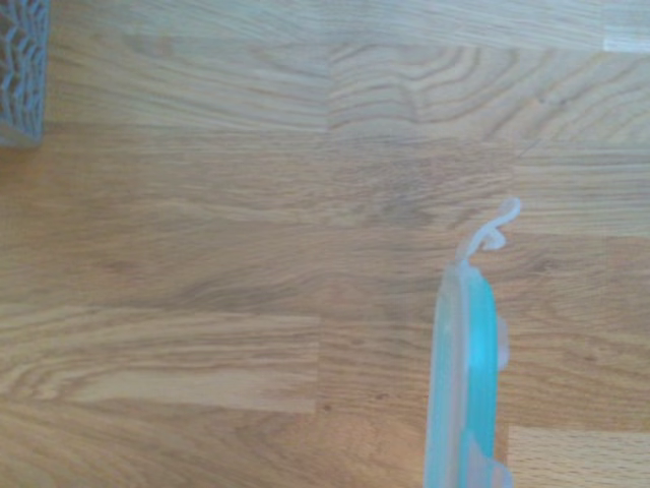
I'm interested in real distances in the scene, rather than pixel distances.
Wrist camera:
Straight-line distance, pixel (x=211, y=193) to pixel (x=575, y=470)? approx 0.238 m
From the camera, how far is pixel (x=211, y=193)? Maybe 0.328 m.
Find the distance between pixel (x=343, y=200) and the camera. Around 0.328 m.
Depth to pixel (x=109, y=175), please. Maybe 0.329 m.
